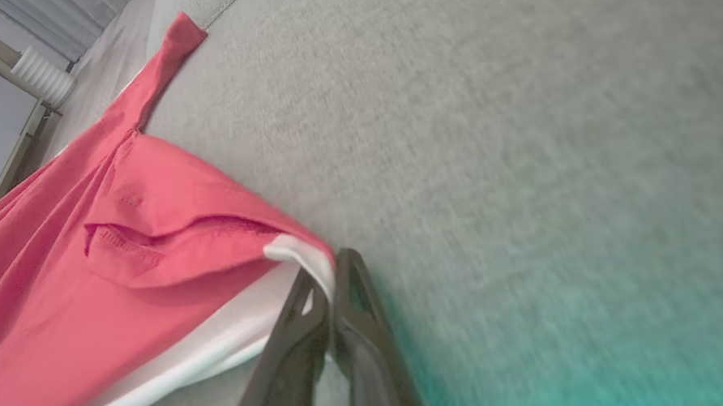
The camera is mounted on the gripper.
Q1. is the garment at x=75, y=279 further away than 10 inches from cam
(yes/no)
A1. No

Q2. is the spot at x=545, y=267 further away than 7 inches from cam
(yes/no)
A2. No

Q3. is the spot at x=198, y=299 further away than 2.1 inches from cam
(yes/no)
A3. Yes

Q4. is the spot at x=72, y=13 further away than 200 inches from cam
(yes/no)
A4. No

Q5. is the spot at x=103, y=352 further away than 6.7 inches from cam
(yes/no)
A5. No

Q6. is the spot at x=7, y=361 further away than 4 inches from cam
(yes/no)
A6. Yes

